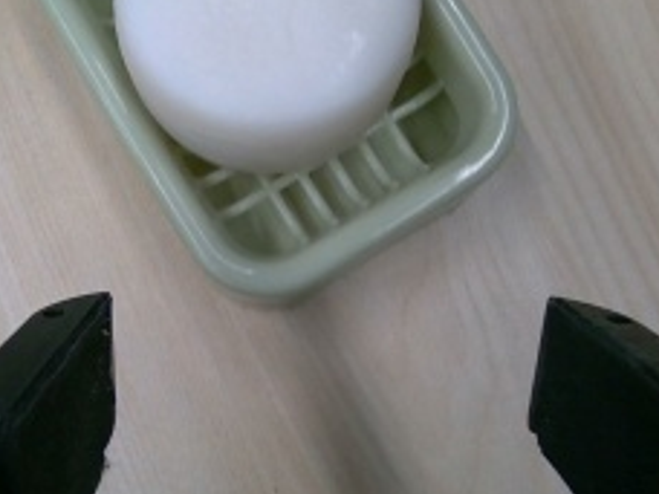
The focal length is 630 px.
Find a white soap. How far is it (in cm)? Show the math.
Position in the image: (264, 24)
Endpoints: (125, 56), (408, 56)
Span in the image = 408 − 125 = 283 px
Real span ≈ 5.7 cm
Distance = focal length × real span / span in the image = 630 × 5.7 / 283 = 12.7 cm
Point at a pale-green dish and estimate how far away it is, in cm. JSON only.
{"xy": [273, 229], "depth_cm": 16.1}
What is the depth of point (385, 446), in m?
0.17
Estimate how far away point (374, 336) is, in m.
0.17
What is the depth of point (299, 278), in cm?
14.2
